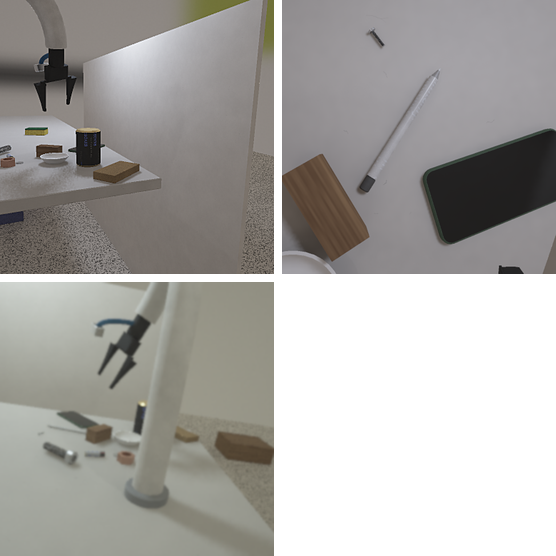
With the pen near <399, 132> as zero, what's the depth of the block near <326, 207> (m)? -0.046 m
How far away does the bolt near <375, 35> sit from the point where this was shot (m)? 0.286 m
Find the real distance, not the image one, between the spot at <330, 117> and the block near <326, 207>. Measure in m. 0.084 m
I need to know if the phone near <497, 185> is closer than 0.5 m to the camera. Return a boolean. true
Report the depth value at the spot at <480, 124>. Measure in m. 0.314 m
